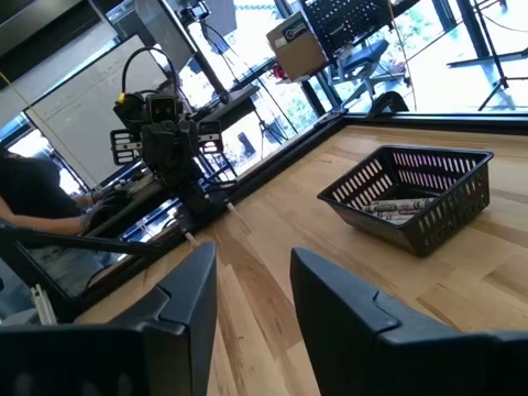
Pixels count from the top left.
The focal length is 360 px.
**Question for the scene: gripper goes 23 inches ahead in its facing direction — is the black bin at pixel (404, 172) still beyond it? Answer yes or no.**
no

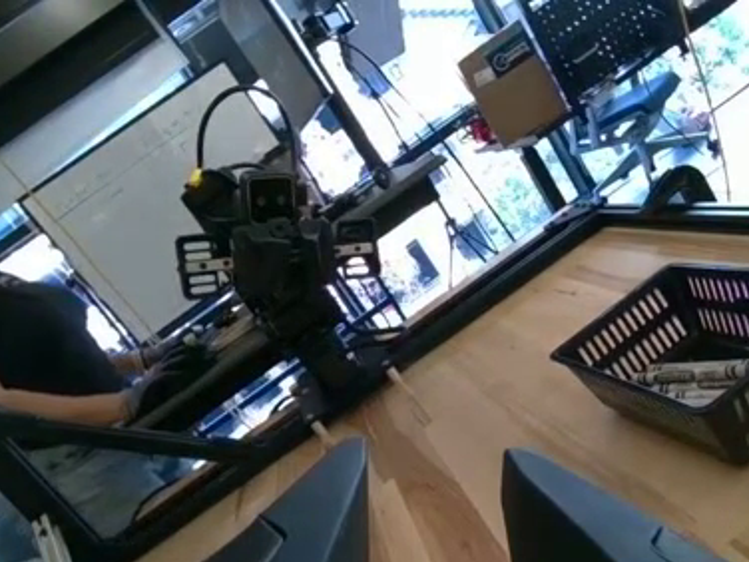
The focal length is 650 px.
**Question for the scene: gripper goes 8 inches ahead in its facing direction — is the black bin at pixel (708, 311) still beyond it? Answer yes or no.**
yes

